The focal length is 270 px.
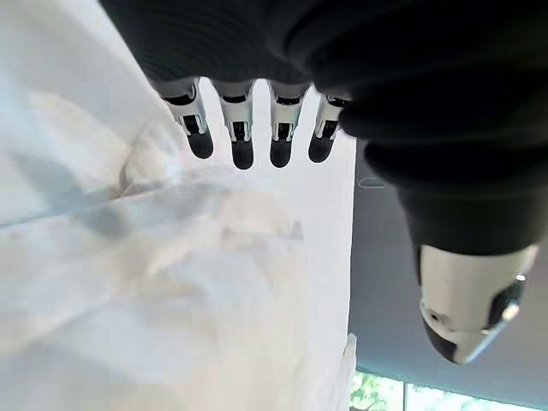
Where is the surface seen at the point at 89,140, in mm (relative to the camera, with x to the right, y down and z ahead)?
(-88, -37, 124)

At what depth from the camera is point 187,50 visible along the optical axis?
2.60 inches

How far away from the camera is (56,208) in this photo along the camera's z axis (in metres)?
0.12

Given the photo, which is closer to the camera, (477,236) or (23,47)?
(477,236)

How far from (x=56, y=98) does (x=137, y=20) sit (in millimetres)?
79

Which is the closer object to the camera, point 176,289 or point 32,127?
point 32,127

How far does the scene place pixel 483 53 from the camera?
43 mm

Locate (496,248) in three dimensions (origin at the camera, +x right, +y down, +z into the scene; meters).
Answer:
(0.050, 0.006, 0.062)

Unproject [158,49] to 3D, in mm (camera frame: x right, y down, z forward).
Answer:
(-30, -43, 67)

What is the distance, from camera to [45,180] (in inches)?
4.36

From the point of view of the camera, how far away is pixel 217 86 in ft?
0.37

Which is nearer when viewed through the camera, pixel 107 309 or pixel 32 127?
pixel 32 127

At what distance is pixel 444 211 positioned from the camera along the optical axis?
2.42 inches

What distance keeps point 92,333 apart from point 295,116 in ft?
0.48

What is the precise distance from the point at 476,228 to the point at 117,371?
0.17 m

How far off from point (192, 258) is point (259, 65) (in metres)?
0.14

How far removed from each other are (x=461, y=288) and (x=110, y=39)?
0.562 ft

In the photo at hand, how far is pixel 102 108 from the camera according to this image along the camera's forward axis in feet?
0.41

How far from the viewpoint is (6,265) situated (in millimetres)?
100

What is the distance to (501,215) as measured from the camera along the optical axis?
0.185ft

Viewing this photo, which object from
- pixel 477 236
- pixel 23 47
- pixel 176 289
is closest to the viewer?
pixel 477 236

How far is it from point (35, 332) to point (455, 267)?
153 mm

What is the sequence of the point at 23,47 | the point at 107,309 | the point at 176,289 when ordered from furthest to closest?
the point at 176,289
the point at 107,309
the point at 23,47
